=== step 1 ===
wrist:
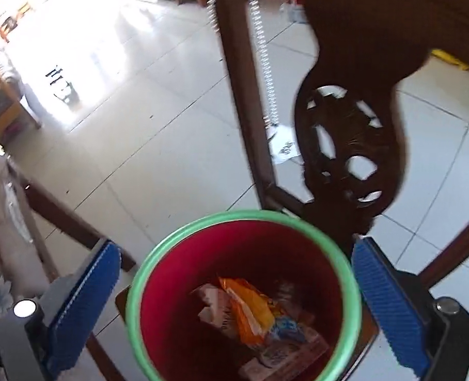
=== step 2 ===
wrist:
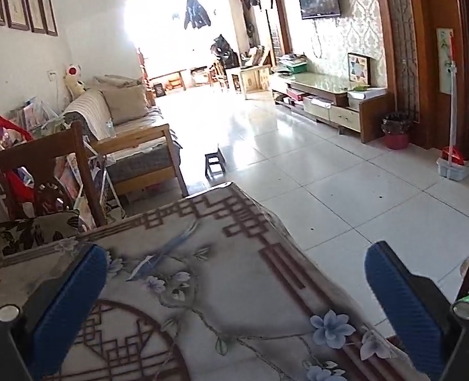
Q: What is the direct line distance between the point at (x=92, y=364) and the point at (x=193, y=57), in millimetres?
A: 5399 mm.
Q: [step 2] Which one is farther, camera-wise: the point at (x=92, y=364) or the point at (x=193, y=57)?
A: The point at (x=193, y=57).
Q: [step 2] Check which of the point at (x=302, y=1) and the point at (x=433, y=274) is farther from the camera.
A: The point at (x=302, y=1).
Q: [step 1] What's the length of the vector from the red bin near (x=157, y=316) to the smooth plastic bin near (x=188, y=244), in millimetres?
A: 102 mm.
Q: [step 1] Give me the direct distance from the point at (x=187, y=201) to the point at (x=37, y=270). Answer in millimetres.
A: 921 mm.
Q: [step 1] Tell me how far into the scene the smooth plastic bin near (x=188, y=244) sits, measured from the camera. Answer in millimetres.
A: 386 mm.
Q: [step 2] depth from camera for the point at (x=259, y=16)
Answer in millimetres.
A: 4289 mm.
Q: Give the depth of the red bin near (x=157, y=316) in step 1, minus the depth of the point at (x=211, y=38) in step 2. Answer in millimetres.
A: -4689 mm.
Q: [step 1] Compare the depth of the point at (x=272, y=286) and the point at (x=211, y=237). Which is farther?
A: The point at (x=272, y=286).
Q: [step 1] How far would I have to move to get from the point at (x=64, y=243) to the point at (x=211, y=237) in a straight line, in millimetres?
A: 1220 mm.
